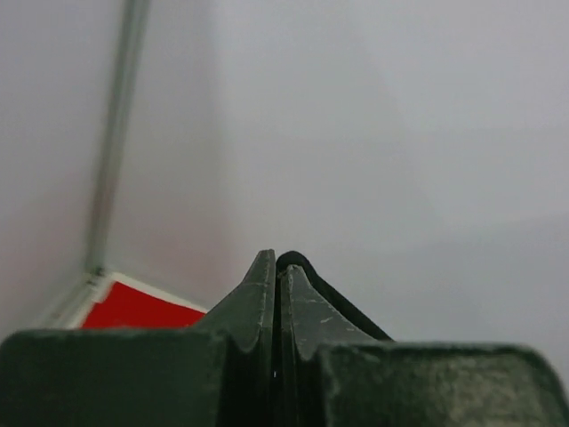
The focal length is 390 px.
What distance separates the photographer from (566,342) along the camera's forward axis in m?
0.769

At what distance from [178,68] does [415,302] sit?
0.621 meters

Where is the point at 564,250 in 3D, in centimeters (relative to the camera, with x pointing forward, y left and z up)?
(67.3, -48.8, -6.4)

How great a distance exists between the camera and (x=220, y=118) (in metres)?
0.647

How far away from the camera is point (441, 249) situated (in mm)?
710

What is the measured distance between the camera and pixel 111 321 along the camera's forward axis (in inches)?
27.93

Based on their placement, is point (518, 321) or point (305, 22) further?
point (518, 321)

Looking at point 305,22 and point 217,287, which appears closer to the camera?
point 305,22

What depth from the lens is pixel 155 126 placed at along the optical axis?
672 millimetres

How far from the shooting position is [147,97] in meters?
0.645

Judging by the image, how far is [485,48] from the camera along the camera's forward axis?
0.539m

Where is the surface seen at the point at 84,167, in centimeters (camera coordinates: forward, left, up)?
(64.6, 34.1, 7.8)

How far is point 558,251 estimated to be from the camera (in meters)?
0.676

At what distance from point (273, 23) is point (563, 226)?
58.1 centimetres

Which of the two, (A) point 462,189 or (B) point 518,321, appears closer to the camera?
(A) point 462,189

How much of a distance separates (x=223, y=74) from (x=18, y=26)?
288mm

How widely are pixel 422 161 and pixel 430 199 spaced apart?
0.073 m

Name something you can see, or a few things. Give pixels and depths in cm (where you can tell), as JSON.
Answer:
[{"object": "black t-shirt", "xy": [334, 302]}, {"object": "metal frame post", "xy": [112, 133], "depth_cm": 66.9}]
